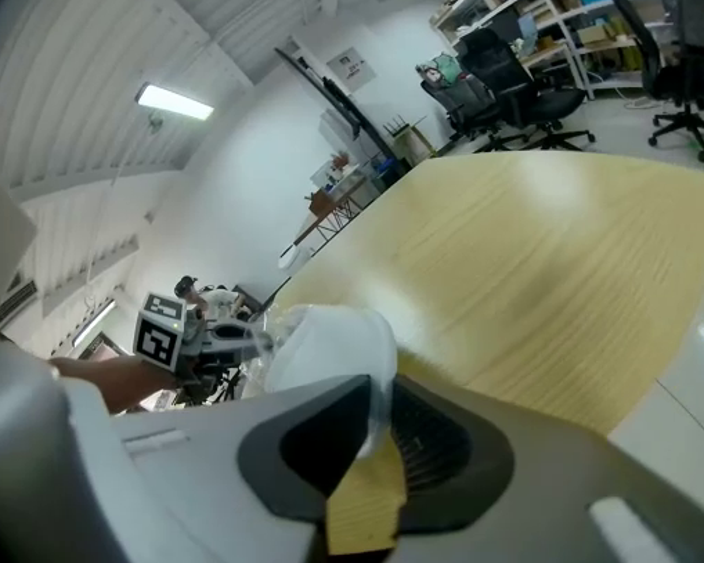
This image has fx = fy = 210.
ok so the surface at (213, 321) and the surface at (361, 100), which one is further away from the camera in this shot
Return JSON.
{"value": "surface at (361, 100)"}
ok so the surface at (472, 242) and the surface at (271, 139), which one is further away from the camera in this shot
Return JSON.
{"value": "surface at (271, 139)"}
ok so the surface at (494, 224) and the surface at (284, 123), which one is further away from the camera in this shot
Return JSON.
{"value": "surface at (284, 123)"}
the depth at the surface at (291, 111)? (in feet) Roughly is fine. Return JSON.
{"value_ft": 8}
